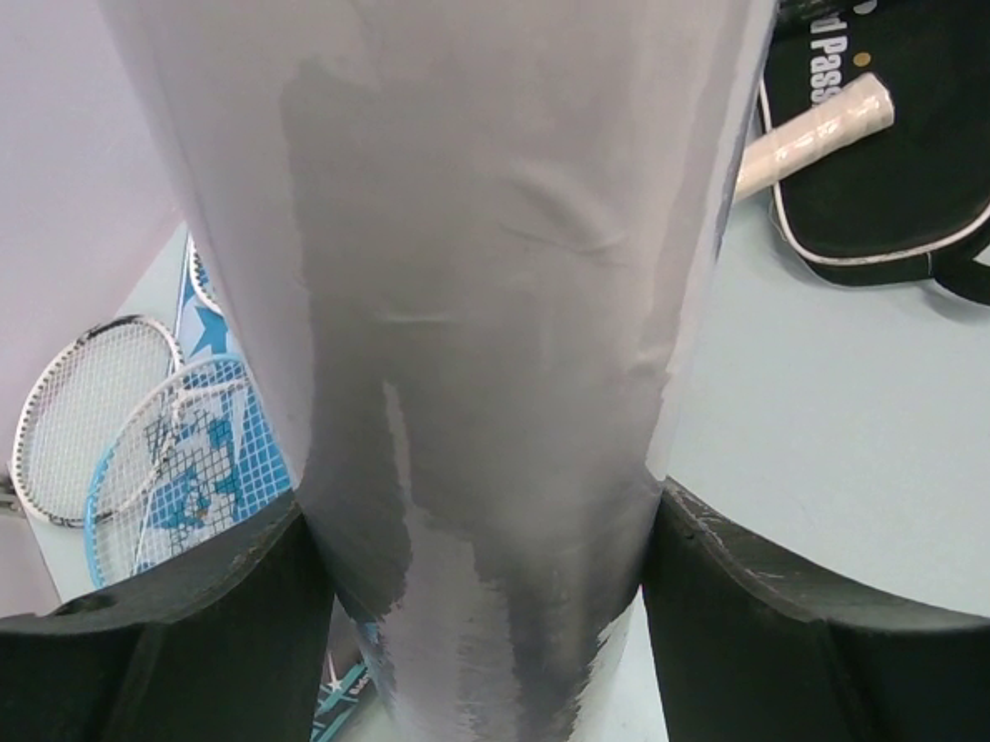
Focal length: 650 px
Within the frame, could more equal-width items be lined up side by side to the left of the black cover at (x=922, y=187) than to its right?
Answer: yes
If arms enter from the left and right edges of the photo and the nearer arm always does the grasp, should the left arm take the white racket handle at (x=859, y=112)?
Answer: no
